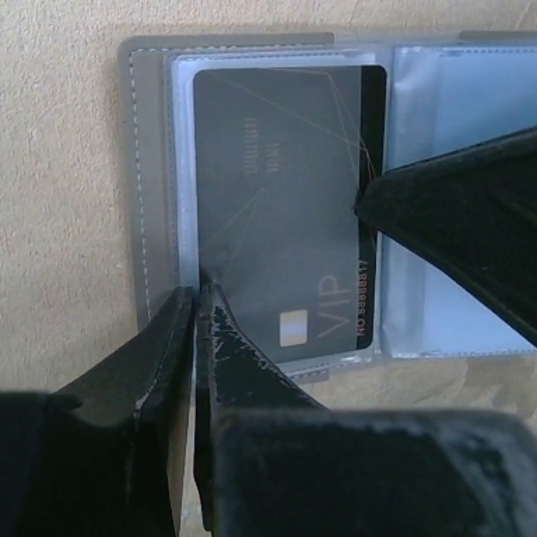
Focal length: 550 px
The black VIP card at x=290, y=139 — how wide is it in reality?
Around 4.6 centimeters across.
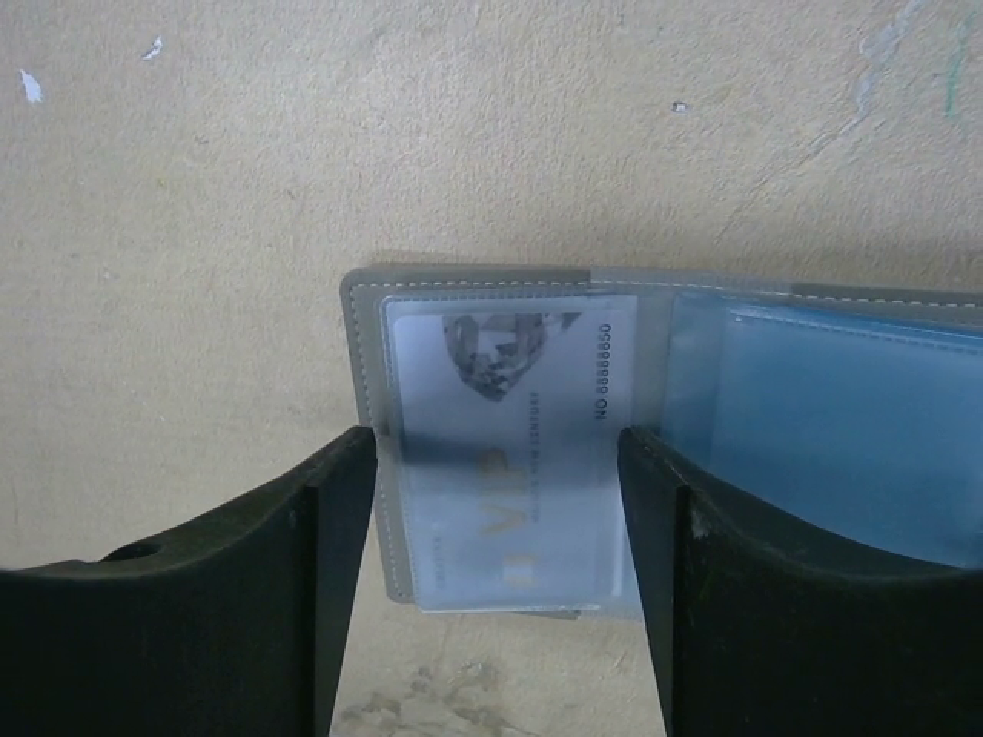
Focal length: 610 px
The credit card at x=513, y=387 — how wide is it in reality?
Around 5.4 centimeters across.
